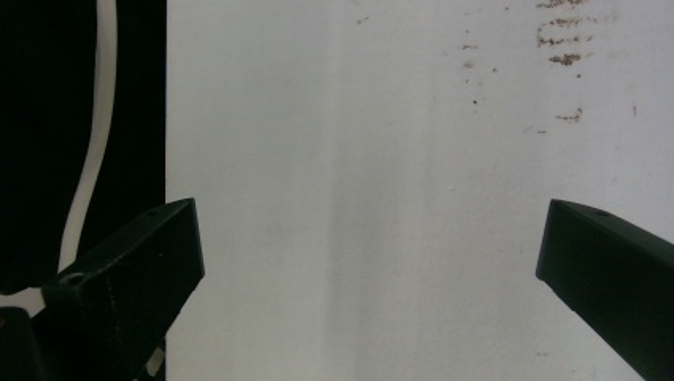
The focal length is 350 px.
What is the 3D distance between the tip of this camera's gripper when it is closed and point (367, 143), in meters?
0.10

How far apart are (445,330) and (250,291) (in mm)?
117

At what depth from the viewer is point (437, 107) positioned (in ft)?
0.66

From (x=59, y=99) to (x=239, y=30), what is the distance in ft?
0.50

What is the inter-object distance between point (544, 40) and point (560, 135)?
0.06 metres

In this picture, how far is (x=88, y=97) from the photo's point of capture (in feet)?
0.86

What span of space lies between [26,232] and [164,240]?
0.836 ft

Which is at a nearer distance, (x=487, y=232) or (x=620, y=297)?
(x=620, y=297)

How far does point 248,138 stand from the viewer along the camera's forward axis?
0.21m

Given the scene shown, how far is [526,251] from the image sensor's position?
19.6cm

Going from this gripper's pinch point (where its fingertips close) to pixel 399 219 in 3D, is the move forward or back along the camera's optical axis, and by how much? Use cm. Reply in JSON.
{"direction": "forward", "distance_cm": 8.9}

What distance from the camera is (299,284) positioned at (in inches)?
8.11

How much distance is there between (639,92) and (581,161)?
49 millimetres

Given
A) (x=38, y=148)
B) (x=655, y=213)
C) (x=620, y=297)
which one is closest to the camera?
(x=620, y=297)

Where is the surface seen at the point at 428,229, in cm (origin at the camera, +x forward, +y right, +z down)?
(20.0, 5.3, 2.3)

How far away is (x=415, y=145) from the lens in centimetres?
20.2

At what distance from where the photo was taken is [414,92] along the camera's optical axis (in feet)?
0.66

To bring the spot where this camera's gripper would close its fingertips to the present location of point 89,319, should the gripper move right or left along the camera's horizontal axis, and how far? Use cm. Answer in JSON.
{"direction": "left", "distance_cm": 5.0}

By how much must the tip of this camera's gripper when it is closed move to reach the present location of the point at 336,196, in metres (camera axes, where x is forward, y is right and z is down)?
(0.093, -0.009, -0.003)

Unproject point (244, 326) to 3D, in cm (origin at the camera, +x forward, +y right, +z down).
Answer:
(20.8, -5.6, 8.3)

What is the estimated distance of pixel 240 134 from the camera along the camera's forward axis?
8.28 inches

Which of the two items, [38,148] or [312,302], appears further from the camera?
[38,148]

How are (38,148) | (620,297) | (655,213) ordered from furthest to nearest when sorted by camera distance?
(38,148), (655,213), (620,297)

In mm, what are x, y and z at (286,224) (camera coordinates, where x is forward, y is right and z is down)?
(207, -30, 21)

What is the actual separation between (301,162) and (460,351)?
0.471 feet

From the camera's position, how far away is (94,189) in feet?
0.84
